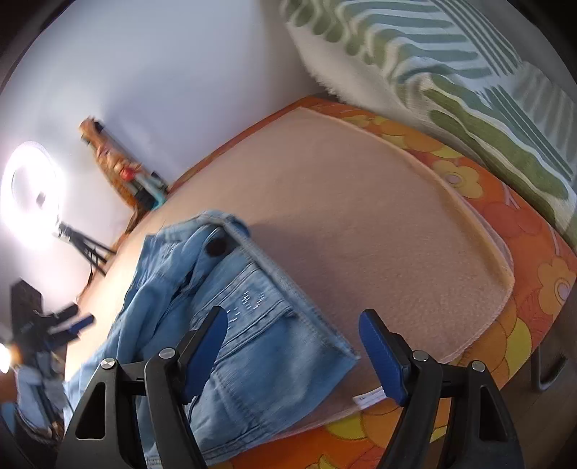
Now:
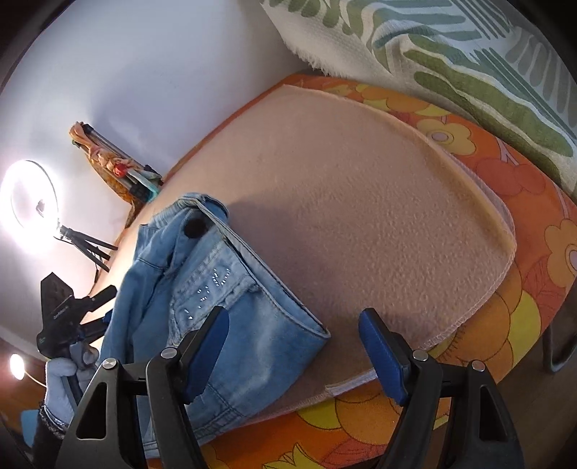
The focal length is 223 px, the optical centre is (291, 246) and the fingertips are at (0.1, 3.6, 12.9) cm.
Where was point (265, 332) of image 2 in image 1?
[301, 355]
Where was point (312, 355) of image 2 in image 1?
[342, 374]
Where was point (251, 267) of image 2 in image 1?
[286, 293]
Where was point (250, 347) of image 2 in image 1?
[284, 369]
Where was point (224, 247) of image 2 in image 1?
[255, 271]
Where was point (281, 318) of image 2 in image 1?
[318, 342]
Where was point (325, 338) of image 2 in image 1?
[355, 360]
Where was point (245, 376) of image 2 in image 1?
[278, 395]
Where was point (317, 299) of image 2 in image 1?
[346, 325]
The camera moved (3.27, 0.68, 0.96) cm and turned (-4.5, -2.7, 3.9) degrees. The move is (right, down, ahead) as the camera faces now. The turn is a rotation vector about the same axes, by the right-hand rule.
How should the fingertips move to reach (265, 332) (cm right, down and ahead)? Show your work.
Same point in image 1: (301, 355)
Lens distortion: small
Without the rotation = (301, 355) rotated by (4.5, 2.7, -3.9) degrees = (318, 333)
Disparity in x = 318 - 265 = 53 px
Pixels from centre = 318 - 291 = 27 px
Depth = (focal length × move right - pixels from centre × move ahead) / disparity = (223 × 3.27 - 27 × 0.96) / 53 = (729.21 - 25.92) / 53 = 703.29 / 53 = 13.3 cm
Right of the camera ≈ -1.6 cm
Down from the camera ≈ 5.4 cm
Offset = (right, down, depth) - fingertips = (-1.6, 5.4, 13.3) - (0.1, 3.6, 12.9) = (-1.7, 1.8, 0.4) cm
Between the fingers? maybe
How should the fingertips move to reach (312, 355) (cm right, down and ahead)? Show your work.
Same point in image 1: (342, 374)
Lens distortion: too large to triangulate
Depth ≈ 12.2 cm
Right of the camera ≈ 1.2 cm
Down from the camera ≈ 6.5 cm
Offset = (right, down, depth) - fingertips = (1.2, 6.5, 12.2) - (0.1, 3.6, 12.9) = (1.1, 2.9, -0.7) cm
Between the fingers? no
